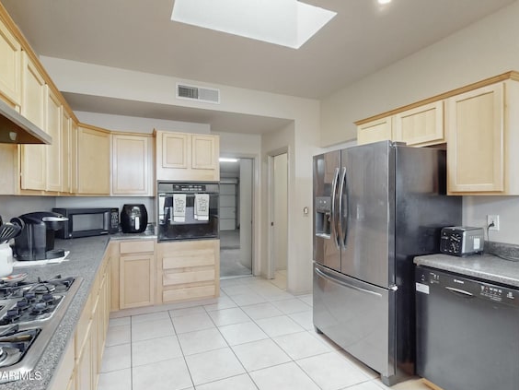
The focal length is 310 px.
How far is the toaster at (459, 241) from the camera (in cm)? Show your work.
Endpoints: (439, 240), (484, 242)
Actual span ≈ 33.0 cm
Apparent span = √((484 - 439)² + (242 - 240)²) = 45 px
Distance from the camera = focal length × actual span / apparent span = 310 × 33.0 / 45 = 227.3 cm
